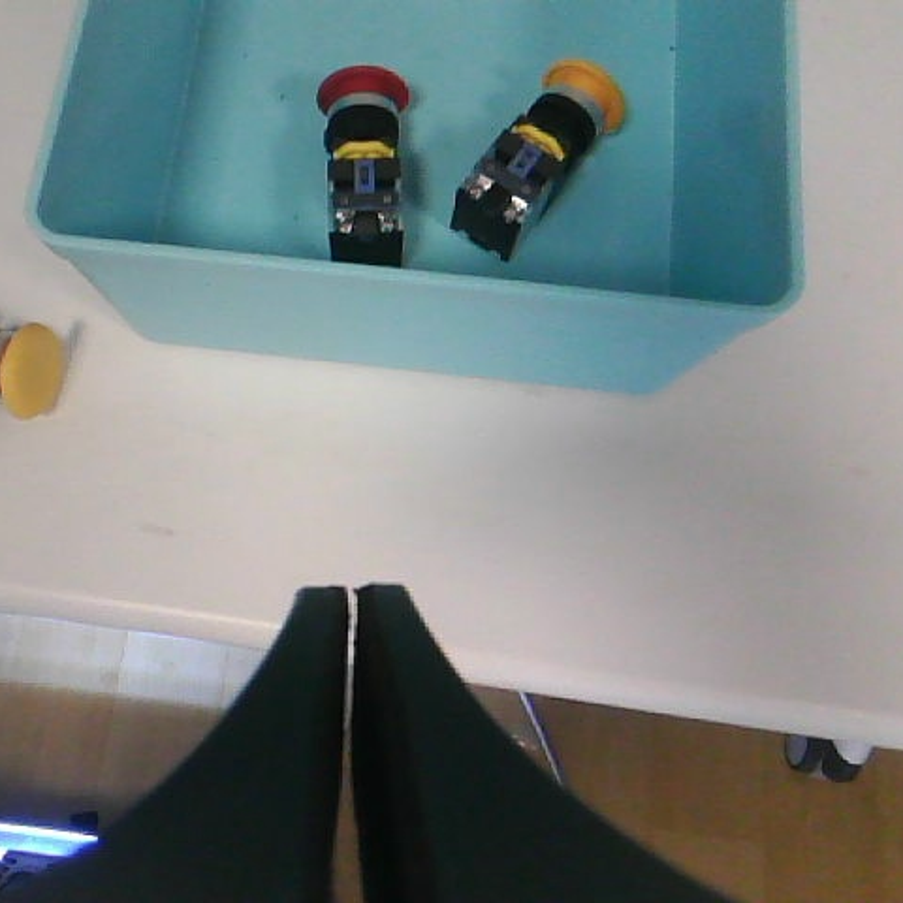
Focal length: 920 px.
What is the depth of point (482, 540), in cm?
36.6
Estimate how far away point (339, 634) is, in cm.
9.8
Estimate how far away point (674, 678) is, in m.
0.350
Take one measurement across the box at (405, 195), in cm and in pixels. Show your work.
Physical span ≈ 23.9 cm
Endpoints: (32, 195), (798, 195)
Span in the image = 798 - 32 = 766 px
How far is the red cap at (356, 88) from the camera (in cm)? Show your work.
Physical span ≈ 3.7 cm
Endpoints: (318, 90), (406, 86)
Span in the image = √((406 - 318)² + (90 - 86)²) = 88 px
Depth = focal length · physical span / span in the image = 920 · 3.7 / 88 = 38.7 cm
